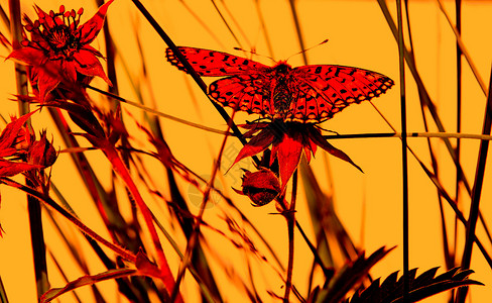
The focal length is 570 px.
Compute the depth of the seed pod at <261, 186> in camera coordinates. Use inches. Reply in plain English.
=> The seed pod at <261, 186> sits 4 inches from the camera.
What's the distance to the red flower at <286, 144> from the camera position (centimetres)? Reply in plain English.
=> The red flower at <286, 144> lies at roughly 10 centimetres from the camera.
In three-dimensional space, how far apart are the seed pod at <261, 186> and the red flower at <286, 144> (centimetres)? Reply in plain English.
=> The Euclidean distance from the seed pod at <261, 186> to the red flower at <286, 144> measures 1 centimetre.
